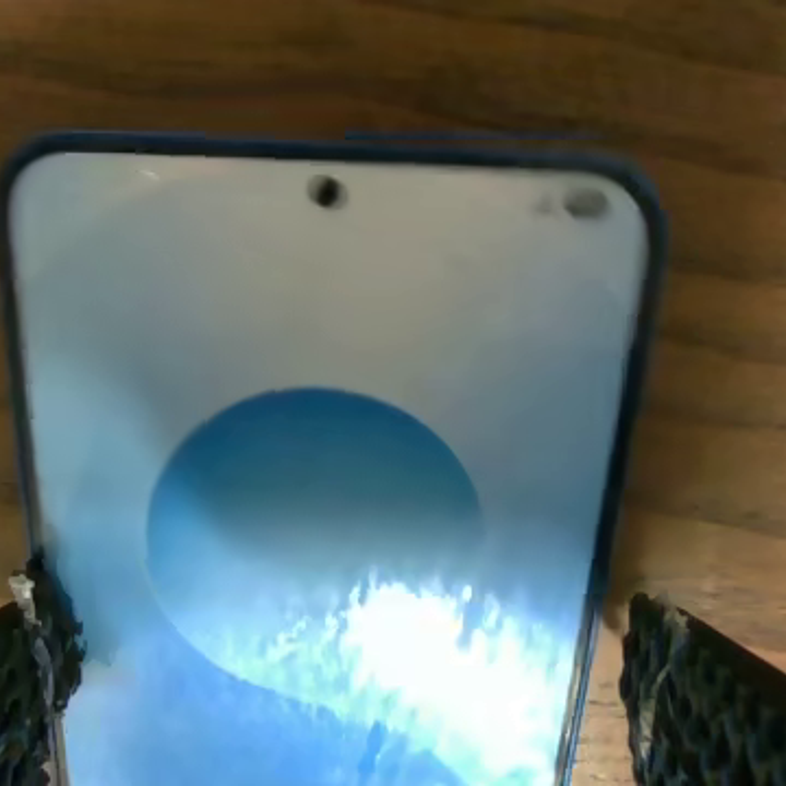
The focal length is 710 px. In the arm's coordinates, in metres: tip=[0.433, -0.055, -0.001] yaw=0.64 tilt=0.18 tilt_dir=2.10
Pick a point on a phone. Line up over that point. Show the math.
Phone: at (328, 330)
Going straight down, the gripper lands at: (342, 635)
Offset right in the image ≈ -0.003 m
Offset up in the image ≈ 0.042 m
Image right, in the arm's axes = (cos(yaw), sin(yaw)) = (cos(0.64), sin(0.64)) = (0.802, 0.597)
Image up, in the arm's axes = (-sin(yaw), cos(yaw)) = (-0.597, 0.802)
Move = offset right × image right + offset up × image up = -0.003 × (0.802, 0.597) + 0.042 × (-0.597, 0.802) = (-0.027, 0.032) m
Goal = tip + move = (0.433, -0.055) + (-0.027, 0.032) = (0.406, -0.023) m
Distance to move = √((-0.027)² + 0.032²) = 0.042 m
Lined up to begin with (within 0.02 m)? 0.042 ≥ 0.02, so no
